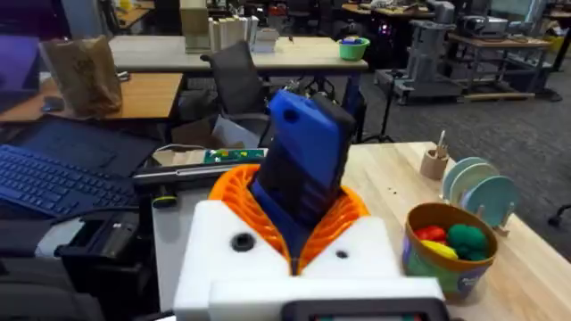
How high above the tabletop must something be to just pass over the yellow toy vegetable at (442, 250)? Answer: About 3.4 in
